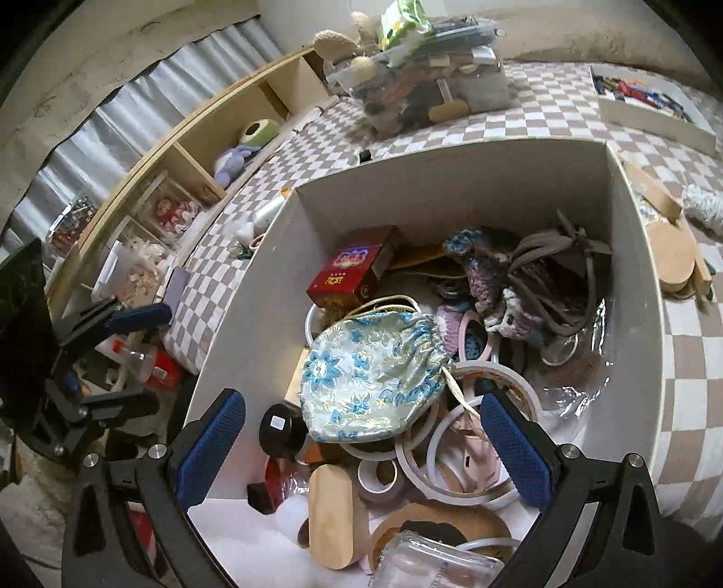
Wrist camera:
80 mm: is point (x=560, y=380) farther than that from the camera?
yes
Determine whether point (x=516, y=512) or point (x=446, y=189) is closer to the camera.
Of point (x=516, y=512) and point (x=446, y=189), the shallower in depth is point (x=516, y=512).
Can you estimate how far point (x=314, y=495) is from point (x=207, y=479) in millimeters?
The direct distance between point (x=207, y=479) and point (x=314, y=495) works out to 129 mm.
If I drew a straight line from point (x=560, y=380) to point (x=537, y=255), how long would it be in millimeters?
The segment joining point (x=560, y=380) and point (x=537, y=255) has a length of 75 mm.
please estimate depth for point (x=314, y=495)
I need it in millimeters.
From the look of it, point (x=314, y=495) is 170 mm from the camera.
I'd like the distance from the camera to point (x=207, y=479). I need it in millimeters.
The distance from the camera to point (x=207, y=479) is 70 mm.
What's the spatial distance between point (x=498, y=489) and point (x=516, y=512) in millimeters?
Straight-line distance, point (x=498, y=489) to point (x=516, y=512): 55 mm.
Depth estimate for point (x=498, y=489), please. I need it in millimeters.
Measured from the camera, point (x=498, y=489) is 113 mm away.
